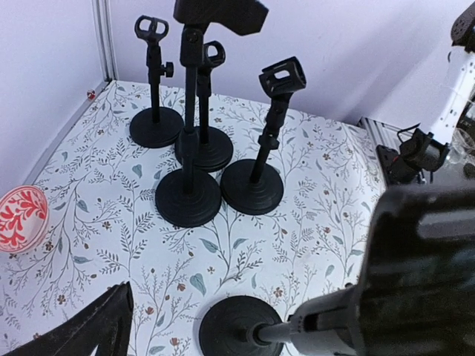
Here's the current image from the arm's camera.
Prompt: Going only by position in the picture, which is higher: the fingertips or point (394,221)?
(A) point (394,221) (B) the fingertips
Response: A

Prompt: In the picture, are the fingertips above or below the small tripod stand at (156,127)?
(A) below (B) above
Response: A

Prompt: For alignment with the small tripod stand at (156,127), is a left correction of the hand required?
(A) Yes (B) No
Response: A

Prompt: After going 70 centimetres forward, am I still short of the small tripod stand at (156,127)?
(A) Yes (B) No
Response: B

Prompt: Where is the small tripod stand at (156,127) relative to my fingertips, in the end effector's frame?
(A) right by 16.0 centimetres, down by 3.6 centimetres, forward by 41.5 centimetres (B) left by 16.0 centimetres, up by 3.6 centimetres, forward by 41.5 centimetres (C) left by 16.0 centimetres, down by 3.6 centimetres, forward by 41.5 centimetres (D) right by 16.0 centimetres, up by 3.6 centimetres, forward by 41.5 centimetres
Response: C

